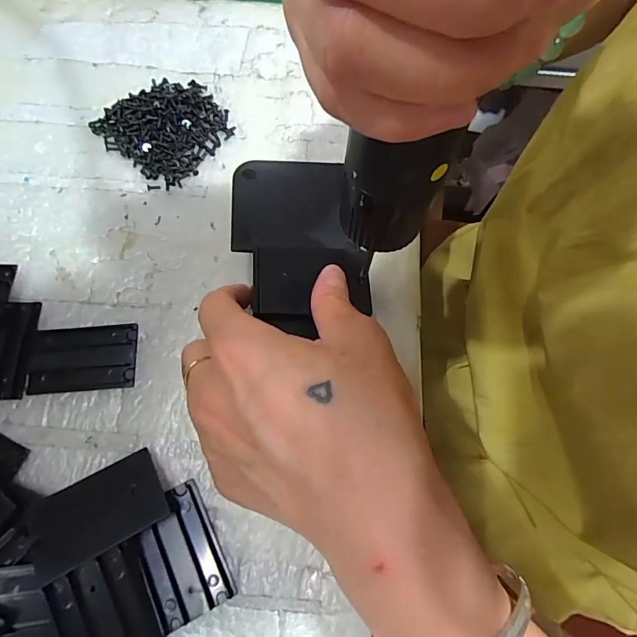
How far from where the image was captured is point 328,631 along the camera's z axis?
0.184 meters

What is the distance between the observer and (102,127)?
27.8cm

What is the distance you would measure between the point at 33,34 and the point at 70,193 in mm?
148

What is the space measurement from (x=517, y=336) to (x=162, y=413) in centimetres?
21.3

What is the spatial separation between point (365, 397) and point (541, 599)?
23.8 centimetres

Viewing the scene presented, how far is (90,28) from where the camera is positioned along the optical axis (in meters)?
0.308

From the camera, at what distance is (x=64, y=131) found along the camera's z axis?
0.280 meters

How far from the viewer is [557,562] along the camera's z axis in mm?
268

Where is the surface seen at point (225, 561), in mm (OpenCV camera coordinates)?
(-44, 114, 195)

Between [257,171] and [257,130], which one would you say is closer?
[257,171]

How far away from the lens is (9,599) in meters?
0.171

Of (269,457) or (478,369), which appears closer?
(269,457)

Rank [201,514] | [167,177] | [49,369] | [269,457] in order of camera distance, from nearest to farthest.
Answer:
[269,457] → [201,514] → [49,369] → [167,177]

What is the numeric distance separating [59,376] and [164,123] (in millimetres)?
172

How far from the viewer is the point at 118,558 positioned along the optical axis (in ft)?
0.600

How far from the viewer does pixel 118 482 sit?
195mm

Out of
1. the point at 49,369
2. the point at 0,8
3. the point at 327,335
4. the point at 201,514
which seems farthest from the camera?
the point at 0,8

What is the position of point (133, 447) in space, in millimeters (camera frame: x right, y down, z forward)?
(-94, 65, 210)

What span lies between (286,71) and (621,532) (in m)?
0.330

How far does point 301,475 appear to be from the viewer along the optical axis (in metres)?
0.133

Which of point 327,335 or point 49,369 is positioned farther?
point 49,369

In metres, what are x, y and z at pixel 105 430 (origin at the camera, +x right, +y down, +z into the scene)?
(-0.110, 0.058, 0.215)
